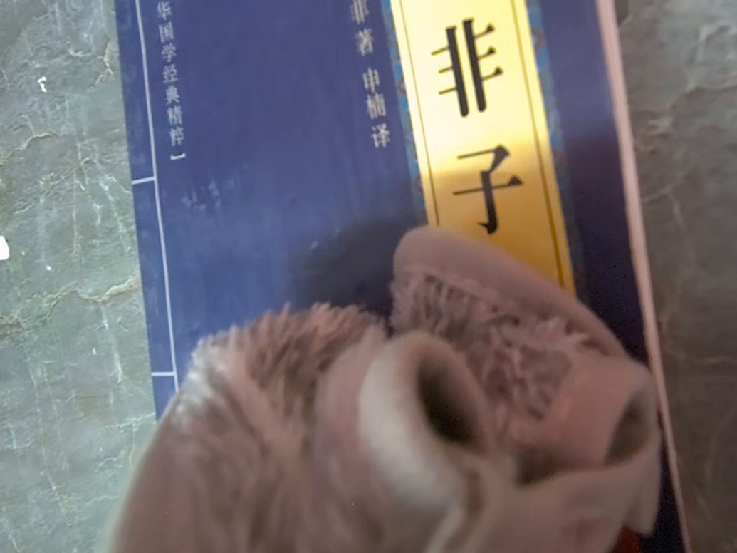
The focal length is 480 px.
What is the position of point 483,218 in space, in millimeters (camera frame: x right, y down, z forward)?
(22, -10, 89)

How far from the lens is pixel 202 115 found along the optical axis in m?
0.130

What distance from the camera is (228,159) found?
0.126 metres

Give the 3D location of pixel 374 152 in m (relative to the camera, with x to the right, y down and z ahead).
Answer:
(0.002, -0.025, 0.102)

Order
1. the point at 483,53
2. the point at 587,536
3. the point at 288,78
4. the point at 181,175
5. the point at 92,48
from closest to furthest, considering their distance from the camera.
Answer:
the point at 587,536 < the point at 483,53 < the point at 288,78 < the point at 181,175 < the point at 92,48

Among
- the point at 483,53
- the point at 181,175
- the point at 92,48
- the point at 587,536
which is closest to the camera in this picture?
the point at 587,536

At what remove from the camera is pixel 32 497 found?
205mm

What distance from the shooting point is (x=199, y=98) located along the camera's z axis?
130 millimetres

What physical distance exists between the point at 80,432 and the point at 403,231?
145 millimetres

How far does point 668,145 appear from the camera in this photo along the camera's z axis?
82 mm

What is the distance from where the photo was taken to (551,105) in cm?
7.9

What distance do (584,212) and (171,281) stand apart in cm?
11.1

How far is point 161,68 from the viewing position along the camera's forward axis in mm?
136

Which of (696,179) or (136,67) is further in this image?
(136,67)

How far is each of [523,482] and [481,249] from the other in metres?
0.036

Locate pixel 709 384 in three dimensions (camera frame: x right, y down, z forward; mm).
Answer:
(65, 19, 84)

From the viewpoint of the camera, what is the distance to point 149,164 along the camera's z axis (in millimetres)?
143

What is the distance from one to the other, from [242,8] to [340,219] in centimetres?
5.6

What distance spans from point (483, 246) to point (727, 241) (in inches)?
1.81

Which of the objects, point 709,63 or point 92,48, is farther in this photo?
point 92,48

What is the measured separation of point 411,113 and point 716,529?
0.095m

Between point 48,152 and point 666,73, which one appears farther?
point 48,152

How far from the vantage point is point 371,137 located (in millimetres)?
102
